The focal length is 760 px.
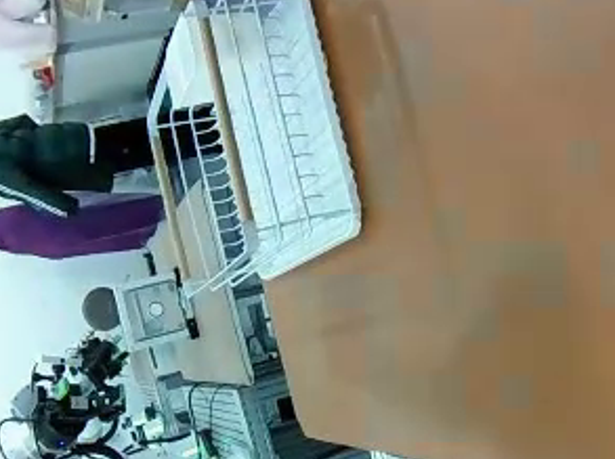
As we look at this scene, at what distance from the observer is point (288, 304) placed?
3.742 feet

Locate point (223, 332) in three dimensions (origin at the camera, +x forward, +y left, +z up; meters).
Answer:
(2.233, 0.251, -0.299)

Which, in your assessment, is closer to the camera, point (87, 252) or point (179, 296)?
point (179, 296)

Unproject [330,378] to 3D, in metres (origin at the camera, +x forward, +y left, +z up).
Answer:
(1.034, -0.030, -0.204)

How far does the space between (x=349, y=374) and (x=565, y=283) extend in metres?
0.47

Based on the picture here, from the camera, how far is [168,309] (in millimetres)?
2592

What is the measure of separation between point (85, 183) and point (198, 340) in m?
1.67

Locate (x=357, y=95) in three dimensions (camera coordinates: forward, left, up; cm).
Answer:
(81.5, -5.2, 14.6)

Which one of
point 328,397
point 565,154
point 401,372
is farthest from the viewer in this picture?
point 328,397

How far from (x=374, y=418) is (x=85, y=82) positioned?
4.31 meters

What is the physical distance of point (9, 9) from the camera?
2.54 m

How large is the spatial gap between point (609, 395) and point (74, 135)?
11.891 ft

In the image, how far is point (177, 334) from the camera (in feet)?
8.50

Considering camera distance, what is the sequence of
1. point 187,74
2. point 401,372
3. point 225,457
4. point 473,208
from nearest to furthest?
point 473,208, point 401,372, point 187,74, point 225,457

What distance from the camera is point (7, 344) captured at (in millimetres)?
4947

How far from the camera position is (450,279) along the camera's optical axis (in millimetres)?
698

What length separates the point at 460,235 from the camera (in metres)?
0.67

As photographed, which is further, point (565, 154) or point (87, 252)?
point (87, 252)

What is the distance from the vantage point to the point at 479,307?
0.66m

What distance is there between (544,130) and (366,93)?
29.3cm

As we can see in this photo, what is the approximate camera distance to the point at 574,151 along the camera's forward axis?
513mm

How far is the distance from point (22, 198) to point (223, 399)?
1837mm

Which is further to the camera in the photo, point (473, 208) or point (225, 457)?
point (225, 457)
